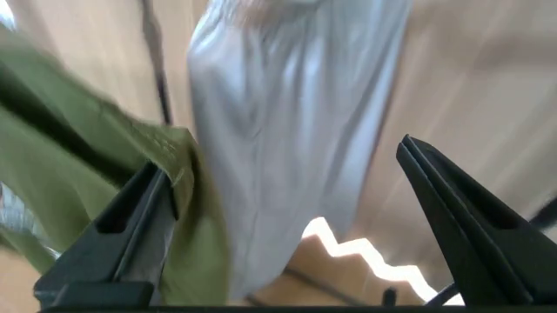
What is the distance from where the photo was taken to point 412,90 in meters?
0.59

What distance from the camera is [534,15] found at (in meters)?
0.44

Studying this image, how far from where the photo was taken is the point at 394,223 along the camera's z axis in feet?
2.89

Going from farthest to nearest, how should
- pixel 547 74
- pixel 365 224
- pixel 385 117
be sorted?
pixel 365 224
pixel 385 117
pixel 547 74

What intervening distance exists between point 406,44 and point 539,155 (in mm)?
359

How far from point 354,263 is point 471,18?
2.649ft

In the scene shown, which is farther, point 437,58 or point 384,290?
point 384,290

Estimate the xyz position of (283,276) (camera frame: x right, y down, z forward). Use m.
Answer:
(0.022, 0.403, 0.956)

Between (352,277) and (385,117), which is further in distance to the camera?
(352,277)

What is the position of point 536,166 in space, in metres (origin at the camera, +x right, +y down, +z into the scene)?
(0.546, 0.018, 0.583)

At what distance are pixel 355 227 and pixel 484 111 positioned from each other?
554 millimetres

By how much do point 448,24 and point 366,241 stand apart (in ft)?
2.45

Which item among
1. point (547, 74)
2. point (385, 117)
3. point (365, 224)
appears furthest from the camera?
point (365, 224)

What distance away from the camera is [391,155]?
2.375 ft

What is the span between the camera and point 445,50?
520 millimetres

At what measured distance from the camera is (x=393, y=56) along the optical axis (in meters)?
0.56

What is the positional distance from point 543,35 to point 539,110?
0.473 feet

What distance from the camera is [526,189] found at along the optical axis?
624 millimetres

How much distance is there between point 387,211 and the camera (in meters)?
0.86

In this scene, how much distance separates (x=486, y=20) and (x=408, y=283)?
847 millimetres

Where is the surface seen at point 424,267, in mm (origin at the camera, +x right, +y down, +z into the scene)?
(502, 373, 949)

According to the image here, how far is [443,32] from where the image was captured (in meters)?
0.50
